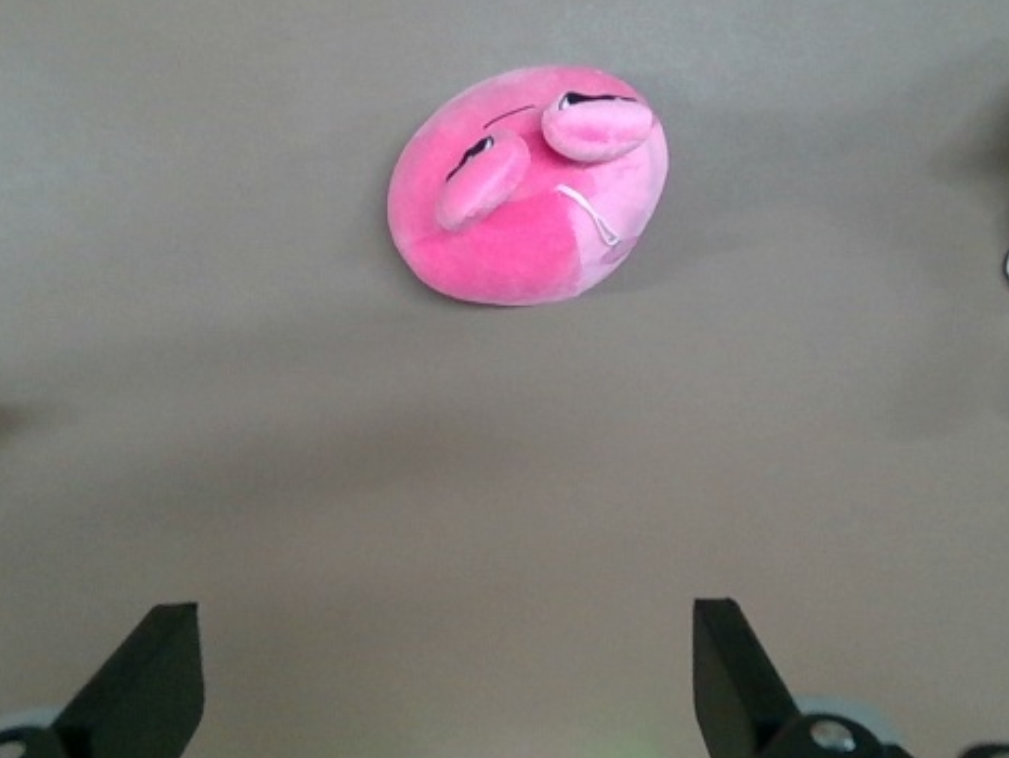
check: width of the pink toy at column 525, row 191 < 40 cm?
Yes
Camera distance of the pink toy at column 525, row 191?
Roughly 490 mm
